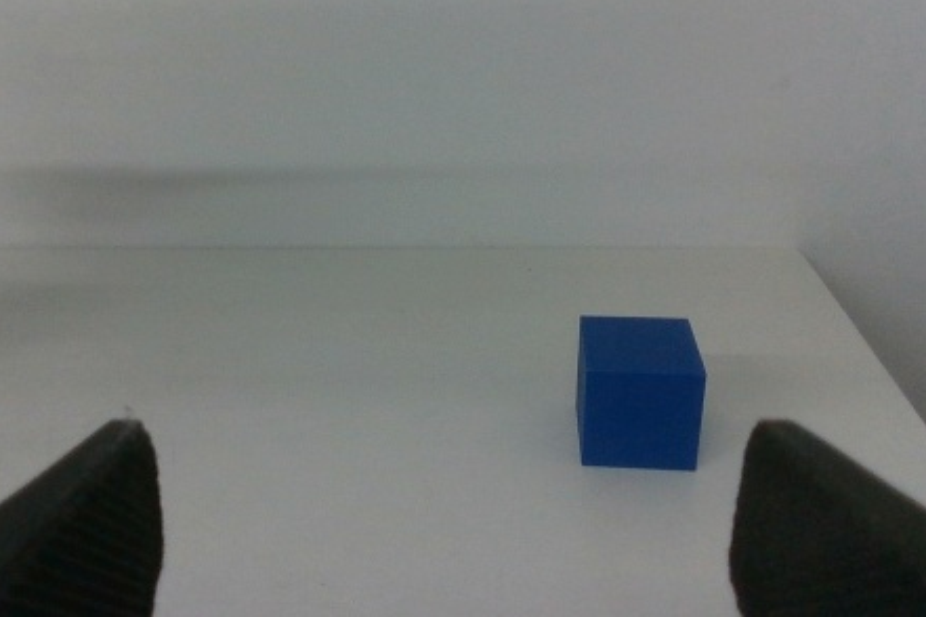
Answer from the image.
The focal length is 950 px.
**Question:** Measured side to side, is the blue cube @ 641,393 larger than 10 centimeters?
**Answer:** No.

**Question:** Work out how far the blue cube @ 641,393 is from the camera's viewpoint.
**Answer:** Depth: 16.1 inches.

